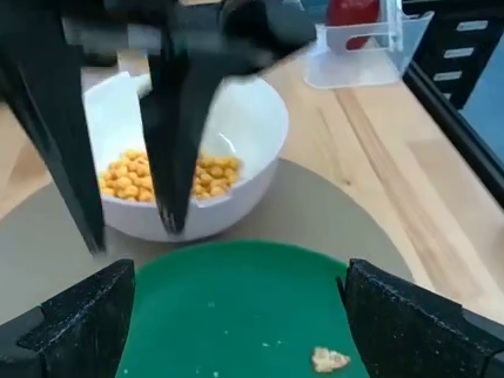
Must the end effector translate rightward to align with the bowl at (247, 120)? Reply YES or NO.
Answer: YES
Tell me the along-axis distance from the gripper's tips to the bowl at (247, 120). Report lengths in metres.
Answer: 0.256 m.
